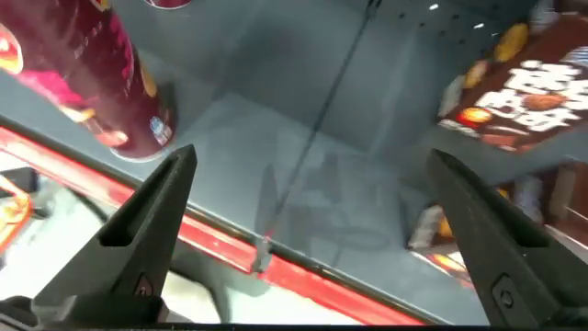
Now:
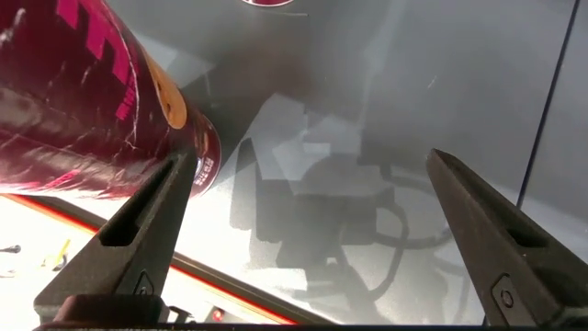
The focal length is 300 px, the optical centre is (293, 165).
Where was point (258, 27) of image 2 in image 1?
[161, 26]
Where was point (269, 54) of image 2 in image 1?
[166, 44]
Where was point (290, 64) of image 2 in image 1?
[180, 52]
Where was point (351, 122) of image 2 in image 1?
[215, 90]
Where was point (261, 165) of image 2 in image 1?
hidden
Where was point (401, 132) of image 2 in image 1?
[248, 99]
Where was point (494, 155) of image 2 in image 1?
[308, 117]
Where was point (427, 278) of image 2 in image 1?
[250, 188]
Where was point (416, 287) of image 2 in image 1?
[242, 193]
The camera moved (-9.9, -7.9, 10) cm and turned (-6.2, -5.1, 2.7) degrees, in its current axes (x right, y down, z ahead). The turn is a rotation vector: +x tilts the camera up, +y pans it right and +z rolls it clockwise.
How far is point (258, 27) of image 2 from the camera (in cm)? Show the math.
Same point in image 1: (161, 26)
Lens distortion: small
With the camera's turn undone = (161, 26) rotated by (6.2, 5.1, -2.7) degrees = (178, -4)
Shift in x = 178 - 258 = -80 px
Pixels from centre = 178 - 293 = -115 px
Depth = (focal length * move right - pixels from centre * move ahead) / shift = (300 * (-9.9) - (-115) * 10) / (-80) = (-2970 - (-1150)) / (-80) = -1820 / (-80) = 22.8 cm
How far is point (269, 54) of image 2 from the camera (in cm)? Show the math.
Same point in image 1: (166, 44)
Lens distortion: small
With the camera's turn undone = (166, 44) rotated by (6.2, 5.1, -2.7) degrees = (185, 15)
Shift in x = 185 - 269 = -84 px
Pixels from centre = 185 - 293 = -108 px
Depth = (focal length * move right - pixels from centre * move ahead) / shift = (300 * (-9.9) - (-108) * 10) / (-84) = (-2970 - (-1080)) / (-84) = -1890 / (-84) = 22.5 cm
